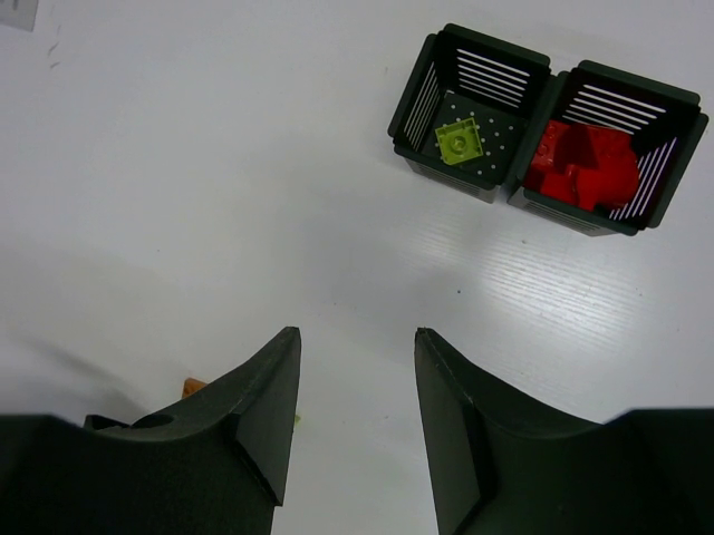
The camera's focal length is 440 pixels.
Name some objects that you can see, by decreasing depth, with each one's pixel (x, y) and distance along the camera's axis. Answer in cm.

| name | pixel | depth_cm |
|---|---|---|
| yellow-green plastic block | [459, 143] | 36.5 |
| dark green plastic basket | [459, 73] | 32.7 |
| red plastic object | [584, 166] | 30.2 |
| dark green plastic basket | [667, 124] | 27.0 |

